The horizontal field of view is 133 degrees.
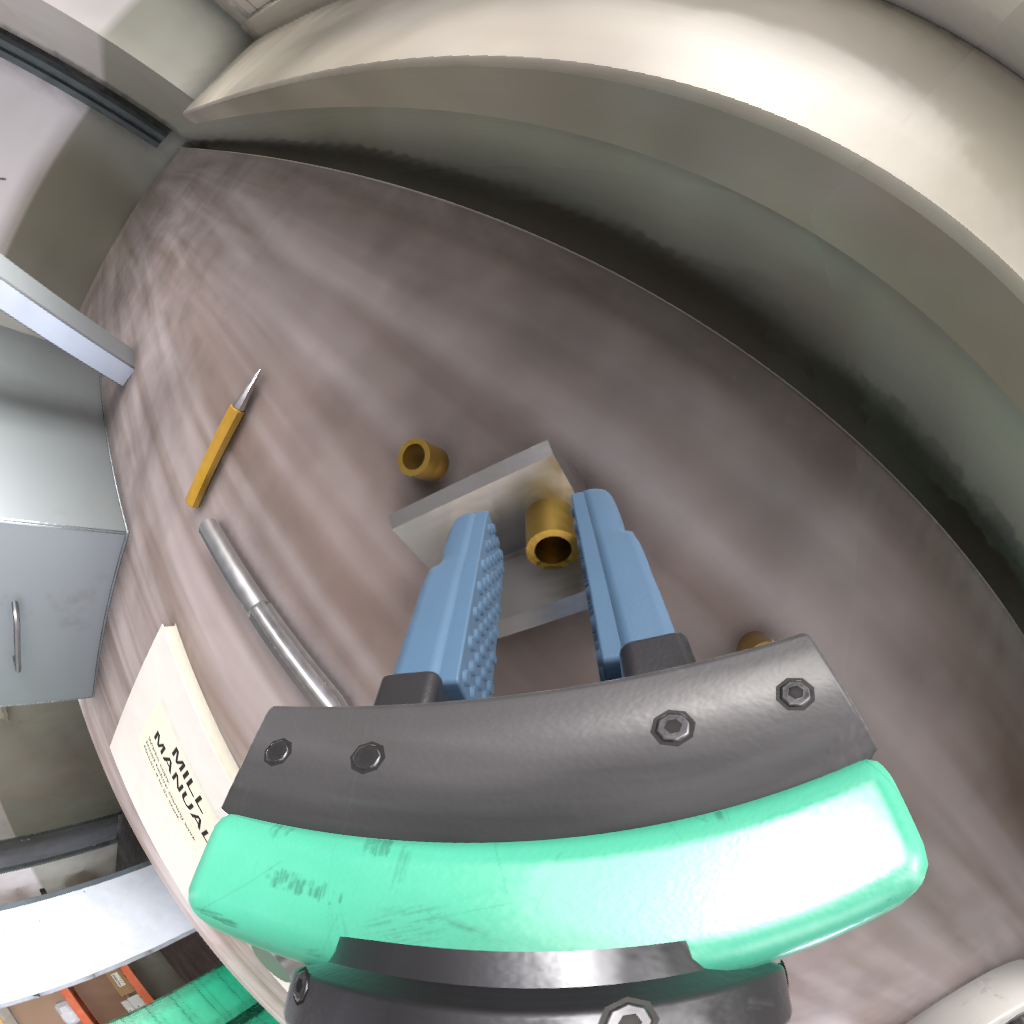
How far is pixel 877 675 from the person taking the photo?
0.117 metres

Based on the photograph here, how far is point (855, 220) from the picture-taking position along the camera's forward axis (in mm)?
62

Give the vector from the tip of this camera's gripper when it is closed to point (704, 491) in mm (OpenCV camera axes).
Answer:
(64, -12, 29)

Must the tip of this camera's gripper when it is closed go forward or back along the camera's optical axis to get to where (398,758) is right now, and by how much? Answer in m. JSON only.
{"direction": "back", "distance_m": 0.077}

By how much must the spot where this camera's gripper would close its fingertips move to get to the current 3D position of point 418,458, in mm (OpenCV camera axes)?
(-48, -28, 68)

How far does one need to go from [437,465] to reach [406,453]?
0.047ft

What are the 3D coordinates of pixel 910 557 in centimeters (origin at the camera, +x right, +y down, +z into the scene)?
(15.0, 1.7, 11.7)

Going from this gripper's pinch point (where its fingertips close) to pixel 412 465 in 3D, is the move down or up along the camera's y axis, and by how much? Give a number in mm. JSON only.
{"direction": "up", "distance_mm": 25}

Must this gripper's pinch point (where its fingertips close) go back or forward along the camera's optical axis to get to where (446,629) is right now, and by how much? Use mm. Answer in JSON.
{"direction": "back", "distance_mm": 45}

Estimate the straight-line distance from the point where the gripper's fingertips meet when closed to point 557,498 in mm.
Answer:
21

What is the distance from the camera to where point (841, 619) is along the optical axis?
12.6 cm

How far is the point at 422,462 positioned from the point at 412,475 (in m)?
0.019

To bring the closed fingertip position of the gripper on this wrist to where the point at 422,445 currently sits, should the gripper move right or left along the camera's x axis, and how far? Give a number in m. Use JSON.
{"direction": "left", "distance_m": 0.043}

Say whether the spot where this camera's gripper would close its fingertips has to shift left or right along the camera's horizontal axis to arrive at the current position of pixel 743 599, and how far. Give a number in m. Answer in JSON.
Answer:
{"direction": "right", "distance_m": 0.076}

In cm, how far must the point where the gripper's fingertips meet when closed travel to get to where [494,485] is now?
2.2

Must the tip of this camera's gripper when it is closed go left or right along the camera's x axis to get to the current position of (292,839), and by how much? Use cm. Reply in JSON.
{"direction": "left", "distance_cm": 3.1}

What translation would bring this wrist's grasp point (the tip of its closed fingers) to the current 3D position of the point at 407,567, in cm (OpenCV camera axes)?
(-5.3, 2.0, 7.0)

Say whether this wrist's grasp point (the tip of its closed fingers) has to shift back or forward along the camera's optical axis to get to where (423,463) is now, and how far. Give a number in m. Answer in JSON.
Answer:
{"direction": "forward", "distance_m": 0.053}

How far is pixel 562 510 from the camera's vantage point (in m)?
0.133
